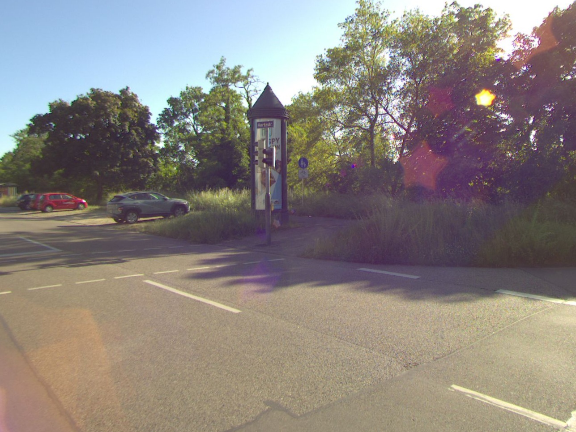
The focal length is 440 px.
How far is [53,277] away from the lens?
8.31 meters

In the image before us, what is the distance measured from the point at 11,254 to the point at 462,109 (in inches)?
761

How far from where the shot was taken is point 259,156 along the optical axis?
13.4 metres

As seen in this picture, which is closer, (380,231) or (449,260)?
(449,260)

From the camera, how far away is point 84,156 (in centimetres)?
4399

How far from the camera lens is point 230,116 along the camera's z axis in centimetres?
3810

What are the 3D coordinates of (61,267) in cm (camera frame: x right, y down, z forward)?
(-468, 101, 953)

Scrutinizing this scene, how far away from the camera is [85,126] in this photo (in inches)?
1678

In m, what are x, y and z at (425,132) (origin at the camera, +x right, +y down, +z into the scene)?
(8.20, -4.75, 25.87)

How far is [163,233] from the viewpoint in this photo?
17193 millimetres

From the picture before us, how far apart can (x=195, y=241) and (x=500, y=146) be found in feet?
54.9

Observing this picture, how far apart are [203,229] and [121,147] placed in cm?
3493

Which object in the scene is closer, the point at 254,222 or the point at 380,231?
the point at 380,231

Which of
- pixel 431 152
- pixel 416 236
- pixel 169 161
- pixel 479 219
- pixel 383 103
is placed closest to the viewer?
pixel 416 236

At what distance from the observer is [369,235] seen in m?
10.9

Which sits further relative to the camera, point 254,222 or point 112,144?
point 112,144

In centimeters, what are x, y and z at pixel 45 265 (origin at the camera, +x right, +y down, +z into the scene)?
(-509, 100, 970)

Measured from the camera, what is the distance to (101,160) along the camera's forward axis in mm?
44034

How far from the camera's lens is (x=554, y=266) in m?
9.07

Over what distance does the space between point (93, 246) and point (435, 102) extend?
698 inches

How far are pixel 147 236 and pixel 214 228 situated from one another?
10.7 ft

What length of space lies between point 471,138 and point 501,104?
5275 millimetres

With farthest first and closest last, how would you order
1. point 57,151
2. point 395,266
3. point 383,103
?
1. point 57,151
2. point 383,103
3. point 395,266
